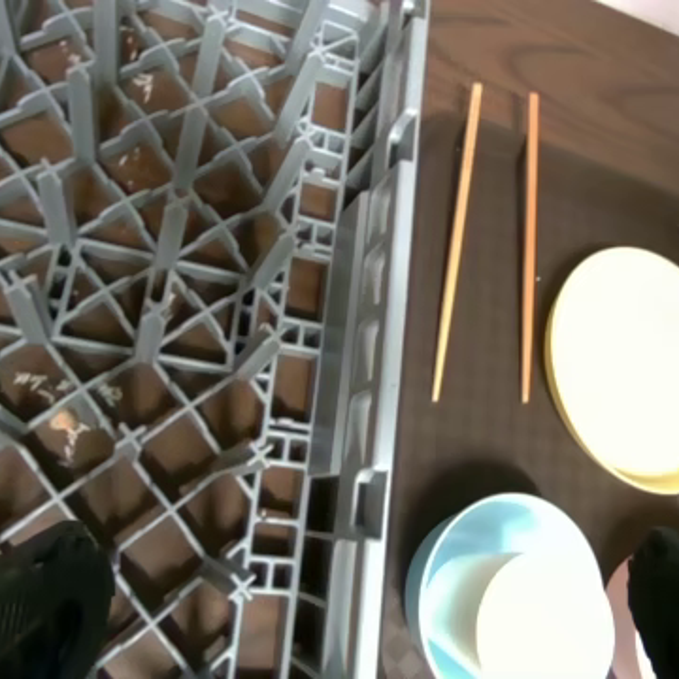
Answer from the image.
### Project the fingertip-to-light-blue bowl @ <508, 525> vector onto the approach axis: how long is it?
~8.0 inches

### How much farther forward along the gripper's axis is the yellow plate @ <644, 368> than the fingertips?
~13.5 inches

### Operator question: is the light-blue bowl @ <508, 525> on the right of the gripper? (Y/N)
Y

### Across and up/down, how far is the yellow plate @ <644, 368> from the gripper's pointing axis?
right 8.4 inches / down 6.1 inches

